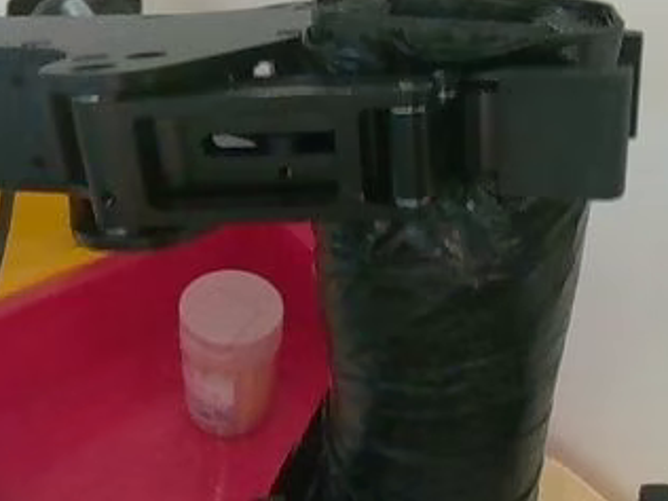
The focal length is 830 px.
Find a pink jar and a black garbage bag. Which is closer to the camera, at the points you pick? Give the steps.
Pink jar: pixel (231, 309), depth ≈ 39.2 cm
Black garbage bag: pixel (411, 485), depth ≈ 15.3 cm
Compare the depths: 15.3 < 39.2
Closer: black garbage bag
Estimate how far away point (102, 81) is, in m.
0.109
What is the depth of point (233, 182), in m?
0.117
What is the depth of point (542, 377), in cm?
15.0
